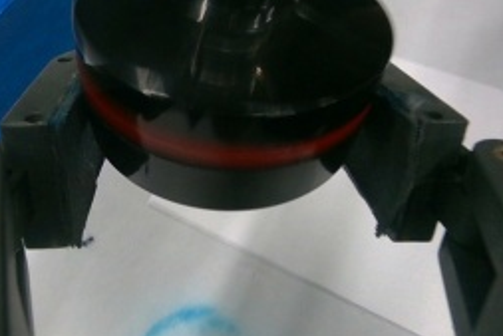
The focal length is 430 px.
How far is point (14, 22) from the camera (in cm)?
20.3
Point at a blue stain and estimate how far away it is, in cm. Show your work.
Position in the image: (195, 327)
Edge pixels: (152, 327), (237, 327)
Size in pixels = 237 - 152 = 85 px
Real size ≈ 2.8 cm
Distance = focal length · real size / size in pixels = 430 · 2.8 / 85 = 14.2 cm
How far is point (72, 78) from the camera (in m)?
0.090
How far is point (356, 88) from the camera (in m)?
0.073
